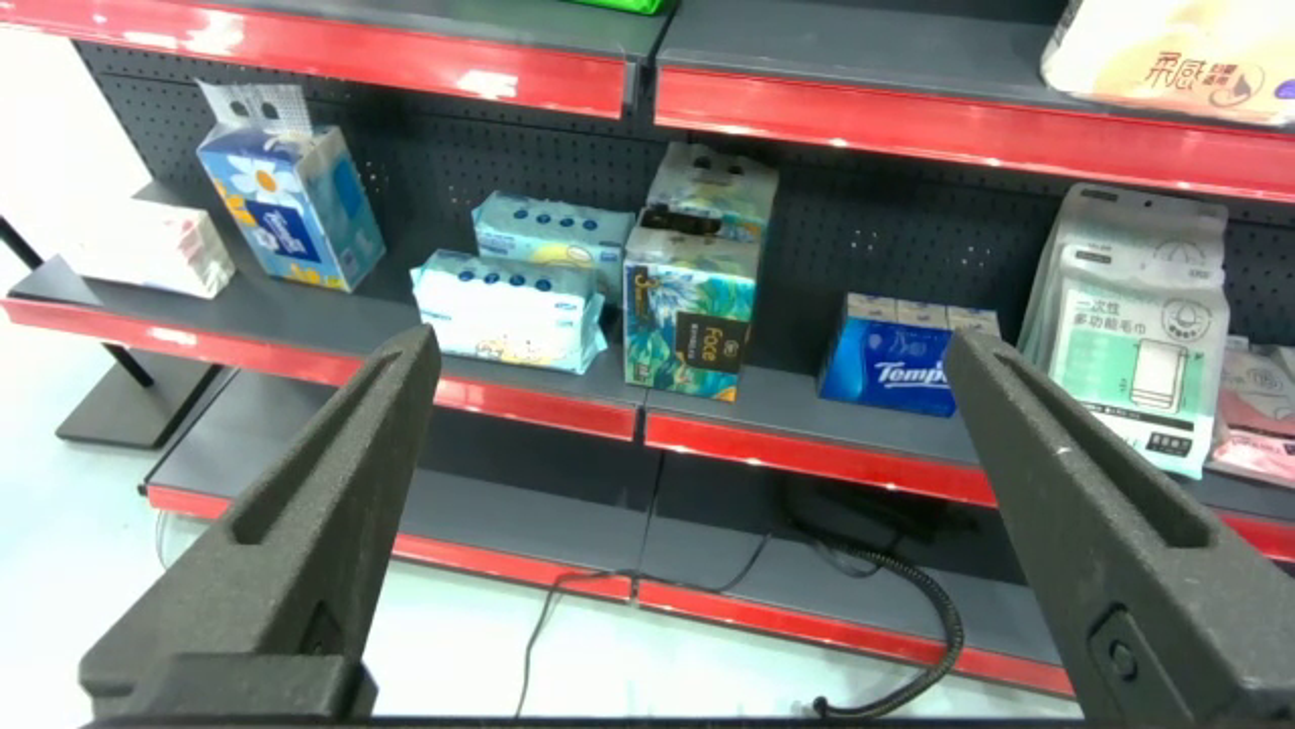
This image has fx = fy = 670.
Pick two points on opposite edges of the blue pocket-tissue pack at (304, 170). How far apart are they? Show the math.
Physical span ≈ 15.4 cm
Edge pixels: (232, 212), (345, 148)
Apparent span = sqrt((345 - 232)^2 + (212 - 148)^2) = 130 px
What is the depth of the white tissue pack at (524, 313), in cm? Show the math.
Physical span ≈ 19.9 cm
Edge pixels: (418, 299), (598, 324)
Apparent span = sqrt((598 - 418)^2 + (324 - 299)^2) = 182 px
Depth = focal length * physical span / apparent span = 670 * 19.9 / 182 = 73.3 cm
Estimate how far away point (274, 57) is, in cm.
50.6
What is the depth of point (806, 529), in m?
1.03
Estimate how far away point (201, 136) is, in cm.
89.4
